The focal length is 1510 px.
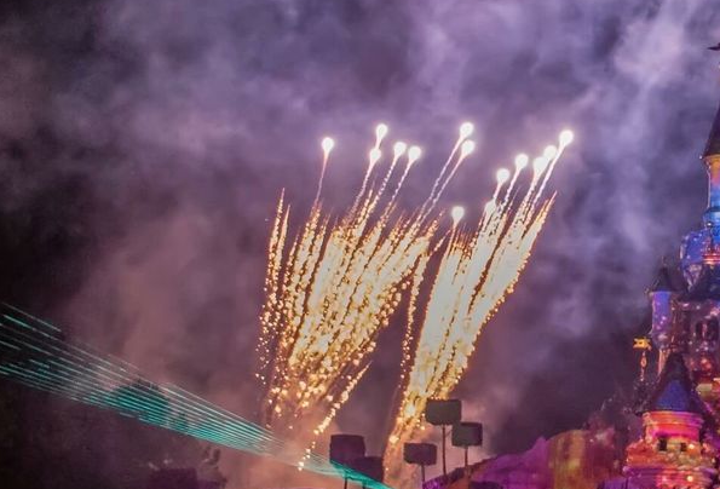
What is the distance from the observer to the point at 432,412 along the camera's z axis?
223ft

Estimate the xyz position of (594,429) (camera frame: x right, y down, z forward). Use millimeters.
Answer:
(10348, 8138, 66071)

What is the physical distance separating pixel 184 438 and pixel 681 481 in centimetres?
2698

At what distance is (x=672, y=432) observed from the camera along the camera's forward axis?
61046 millimetres

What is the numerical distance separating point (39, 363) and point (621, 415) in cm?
2965

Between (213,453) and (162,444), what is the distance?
11.9ft

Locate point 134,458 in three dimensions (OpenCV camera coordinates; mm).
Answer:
(-10702, 10166, 71575)

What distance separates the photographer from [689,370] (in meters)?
65.4

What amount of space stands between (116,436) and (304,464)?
12.2 m

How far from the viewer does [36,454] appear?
2543 inches

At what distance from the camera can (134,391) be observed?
73271 millimetres

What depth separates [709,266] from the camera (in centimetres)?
7170

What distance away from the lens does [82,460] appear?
6761 centimetres

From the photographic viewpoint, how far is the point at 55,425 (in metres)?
66.3

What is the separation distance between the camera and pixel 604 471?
210 ft

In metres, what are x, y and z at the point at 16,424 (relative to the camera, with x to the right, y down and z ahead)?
(-14.32, 7.50, 62.81)

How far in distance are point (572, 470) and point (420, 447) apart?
32.8ft
